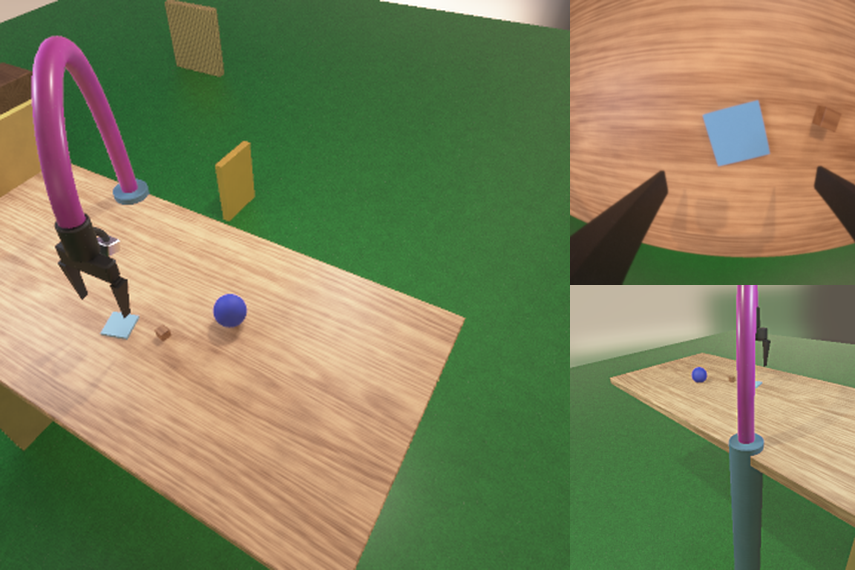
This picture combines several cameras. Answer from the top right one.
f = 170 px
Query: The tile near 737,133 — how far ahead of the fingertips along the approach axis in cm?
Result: 7.1 cm
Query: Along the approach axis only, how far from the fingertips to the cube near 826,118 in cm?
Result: 5.4 cm
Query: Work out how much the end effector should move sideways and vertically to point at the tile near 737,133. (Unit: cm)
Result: left: 0.1 cm, up: 1.6 cm
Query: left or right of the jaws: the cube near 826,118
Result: right
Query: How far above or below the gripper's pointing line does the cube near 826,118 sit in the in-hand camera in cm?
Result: up: 3.6 cm
